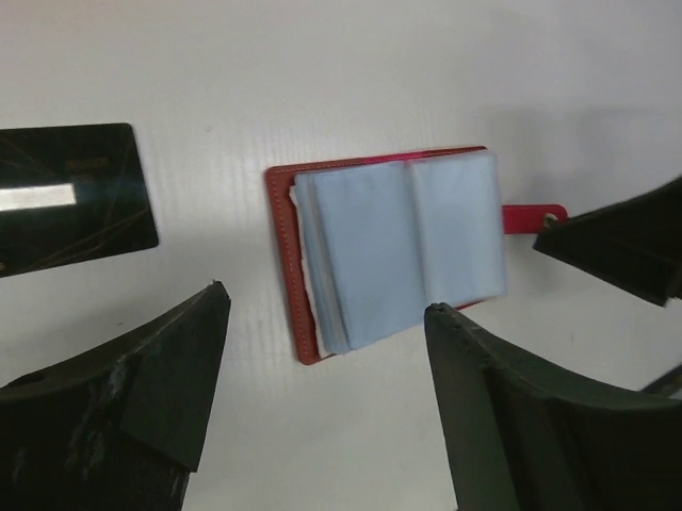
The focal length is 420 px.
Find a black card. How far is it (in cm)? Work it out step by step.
Position in the image: (75, 201)
Endpoints: (72, 127), (79, 261)
Apparent size = sqrt((79 - 72)**2 + (261 - 127)**2) = 134 px
Real size ~ 5.4 cm
Distance = focal length * real size / apparent size = 420 * 5.4 / 134 = 16.9 cm
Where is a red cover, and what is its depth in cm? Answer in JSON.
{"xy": [522, 218], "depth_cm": 29.4}
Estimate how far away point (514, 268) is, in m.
0.311
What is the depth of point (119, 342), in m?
0.105
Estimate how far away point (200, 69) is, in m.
0.191
